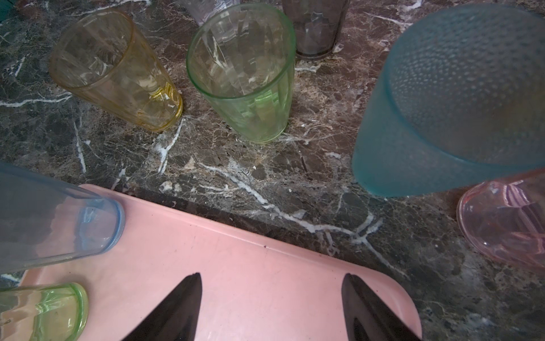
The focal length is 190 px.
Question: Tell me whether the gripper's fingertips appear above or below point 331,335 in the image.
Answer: In the image, the gripper's fingertips are above point 331,335.

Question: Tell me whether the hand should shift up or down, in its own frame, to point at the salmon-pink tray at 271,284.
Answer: Shift down.

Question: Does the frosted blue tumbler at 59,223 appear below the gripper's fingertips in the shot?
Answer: No.

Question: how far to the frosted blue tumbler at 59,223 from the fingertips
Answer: I'd put it at 18.2 cm.

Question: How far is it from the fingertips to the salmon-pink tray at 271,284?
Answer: 9.3 cm in a straight line.

